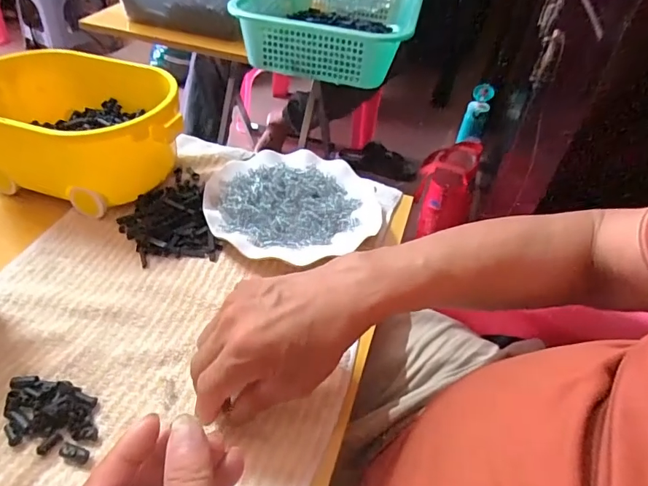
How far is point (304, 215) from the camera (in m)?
0.493
